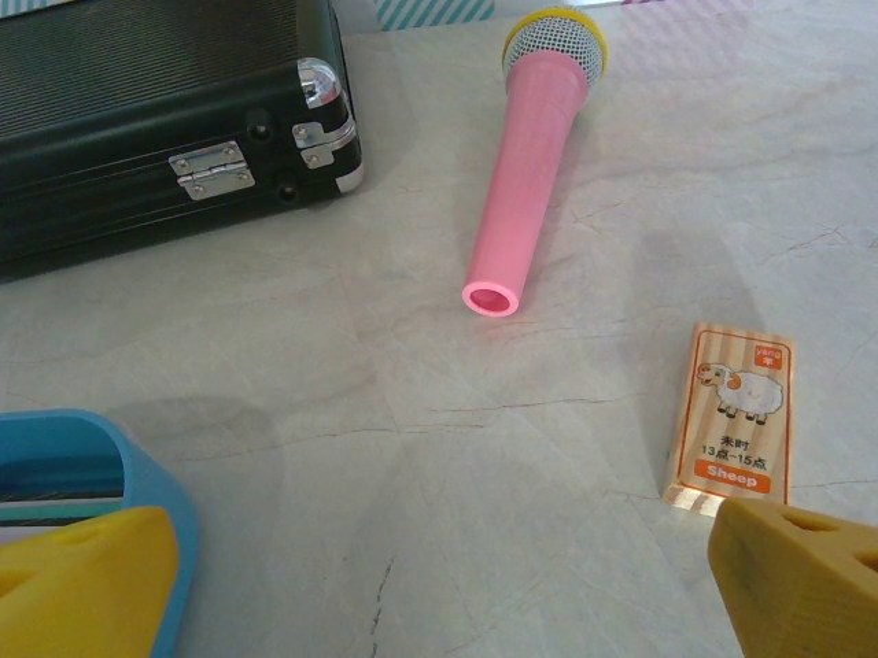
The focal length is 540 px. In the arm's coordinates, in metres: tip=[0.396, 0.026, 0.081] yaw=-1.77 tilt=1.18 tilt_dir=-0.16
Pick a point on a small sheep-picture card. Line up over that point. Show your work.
Small sheep-picture card: at (734, 411)
Spot straight below the gripper: (469, 629)
Offset right in the image ≈ 0.082 m
Offset up in the image ≈ 0.050 m
Image right, in the arm's axes = (cos(yaw), sin(yaw)) = (cos(-1.77), sin(-1.77)) = (-0.198, -0.980)
Image up, in the arm's axes = (-sin(yaw), cos(yaw)) = (0.980, -0.198)
Move = offset right × image right + offset up × image up = 0.082 × (-0.198, -0.980) + 0.050 × (0.980, -0.198) = (0.033, -0.090) m
New position = tip + move = (0.396, 0.026) + (0.033, -0.090) = (0.429, -0.064) m
Length of the move = √(0.033² + (-0.090)²) = 0.096 m
Lined up before the move (within 0.02 m)? 0.096 ≥ 0.02, so no
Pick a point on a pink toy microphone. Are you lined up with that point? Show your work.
Pink toy microphone: at (521, 206)
Spot straight below the gripper: (469, 629)
Offset right in the image ≈ 0.030 m
Offset up in the image ≈ 0.143 m
Image right, in the arm's axes = (cos(yaw), sin(yaw)) = (cos(-1.77), sin(-1.77)) = (-0.198, -0.980)
Image up, in the arm's axes = (-sin(yaw), cos(yaw)) = (0.980, -0.198)
Move = offset right × image right + offset up × image up = 0.030 × (-0.198, -0.980) + 0.143 × (0.980, -0.198) = (0.134, -0.058) m
New position = tip + move = (0.396, 0.026) + (0.134, -0.058) = (0.530, -0.032) m
Length of the move = √(0.134² + (-0.058)²) = 0.146 m
Lined up (within 0.02 m)? 0.146 ≥ 0.02, so no
